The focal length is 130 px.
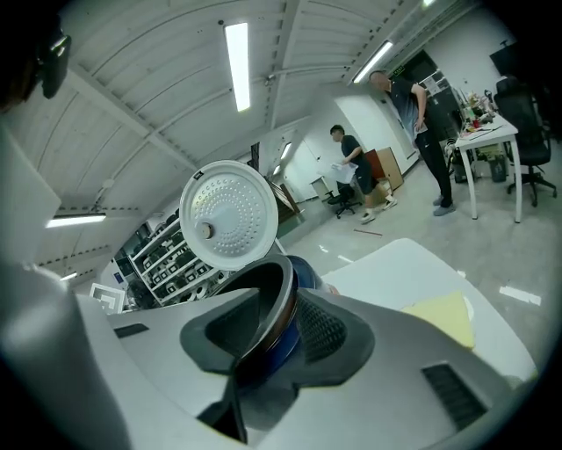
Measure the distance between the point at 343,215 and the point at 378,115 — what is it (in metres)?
2.64

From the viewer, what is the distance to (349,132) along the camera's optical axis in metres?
2.31

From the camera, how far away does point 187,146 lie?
1.97 meters

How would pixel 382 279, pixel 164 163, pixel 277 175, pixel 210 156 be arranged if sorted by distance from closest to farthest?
pixel 382 279 → pixel 164 163 → pixel 210 156 → pixel 277 175

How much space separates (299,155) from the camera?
4.27 m

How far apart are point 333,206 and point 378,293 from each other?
10.548 ft

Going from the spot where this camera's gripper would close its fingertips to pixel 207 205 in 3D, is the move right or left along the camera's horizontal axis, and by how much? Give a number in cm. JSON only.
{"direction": "left", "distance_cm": 17.1}

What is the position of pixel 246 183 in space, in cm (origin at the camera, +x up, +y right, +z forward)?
(8.9, -7.4, 28.7)

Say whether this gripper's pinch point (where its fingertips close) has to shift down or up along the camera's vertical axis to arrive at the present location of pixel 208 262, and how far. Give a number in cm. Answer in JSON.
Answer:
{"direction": "down", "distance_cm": 4.9}

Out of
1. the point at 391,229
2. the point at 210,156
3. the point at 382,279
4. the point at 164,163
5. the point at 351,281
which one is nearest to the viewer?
the point at 382,279

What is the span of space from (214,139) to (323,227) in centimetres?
298.9

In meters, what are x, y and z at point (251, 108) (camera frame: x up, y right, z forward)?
(2.154, -0.518, 2.014)

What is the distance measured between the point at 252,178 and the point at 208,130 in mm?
2614

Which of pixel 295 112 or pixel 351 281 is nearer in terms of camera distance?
pixel 351 281

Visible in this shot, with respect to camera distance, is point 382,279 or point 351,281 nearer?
point 382,279

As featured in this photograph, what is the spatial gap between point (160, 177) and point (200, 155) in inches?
38.67

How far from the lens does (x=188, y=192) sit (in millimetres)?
296

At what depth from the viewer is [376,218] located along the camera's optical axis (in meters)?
1.88

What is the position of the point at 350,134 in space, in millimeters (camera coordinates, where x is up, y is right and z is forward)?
(1890, 1522, 2307)

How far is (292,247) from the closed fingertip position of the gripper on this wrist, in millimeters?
2858

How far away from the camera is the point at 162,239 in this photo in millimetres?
2428

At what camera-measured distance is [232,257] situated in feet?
1.04

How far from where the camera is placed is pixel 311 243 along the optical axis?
8.327 feet

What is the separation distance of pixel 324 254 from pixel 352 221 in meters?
0.90

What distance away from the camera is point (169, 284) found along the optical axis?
233.5cm

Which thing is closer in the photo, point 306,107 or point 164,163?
point 164,163

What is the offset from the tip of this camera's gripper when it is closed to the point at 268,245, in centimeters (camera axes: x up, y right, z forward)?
(0.1, -1.8, 19.2)
